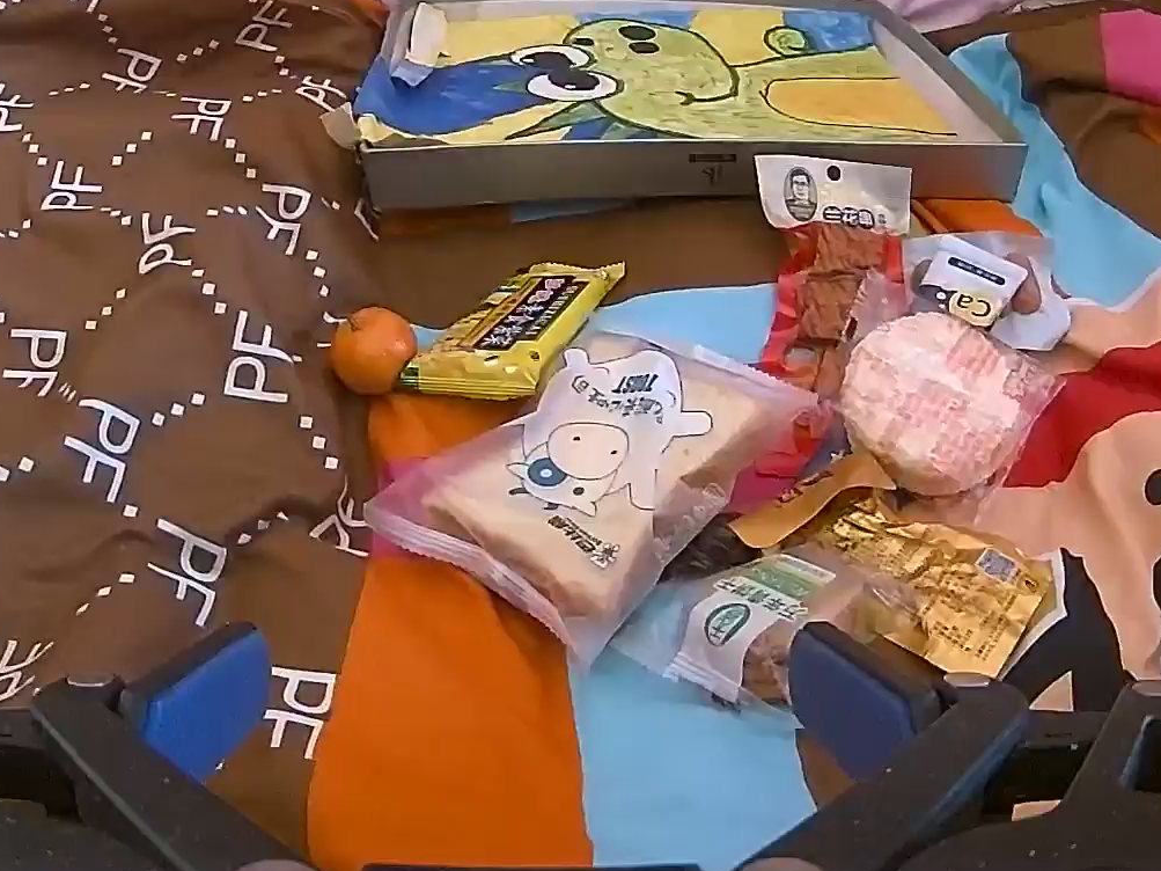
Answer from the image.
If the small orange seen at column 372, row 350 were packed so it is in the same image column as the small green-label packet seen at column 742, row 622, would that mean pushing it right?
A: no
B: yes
B: yes
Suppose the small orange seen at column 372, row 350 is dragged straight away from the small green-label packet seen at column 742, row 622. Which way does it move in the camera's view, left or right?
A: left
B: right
A: left
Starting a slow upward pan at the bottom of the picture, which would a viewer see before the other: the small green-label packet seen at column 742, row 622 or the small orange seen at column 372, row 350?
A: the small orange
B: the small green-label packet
B: the small green-label packet
